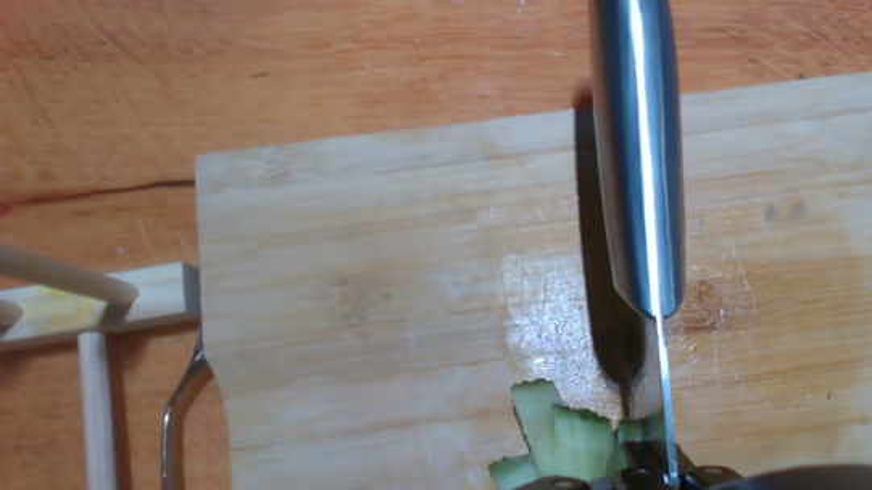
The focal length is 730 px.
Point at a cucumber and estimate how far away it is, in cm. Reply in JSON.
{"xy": [506, 466], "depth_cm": 25.5}
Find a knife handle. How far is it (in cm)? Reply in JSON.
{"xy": [632, 24], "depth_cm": 17.5}
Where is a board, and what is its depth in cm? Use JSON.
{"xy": [406, 287], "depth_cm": 26.9}
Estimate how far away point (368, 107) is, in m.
0.30
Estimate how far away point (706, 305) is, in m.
0.26
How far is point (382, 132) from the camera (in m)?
0.30
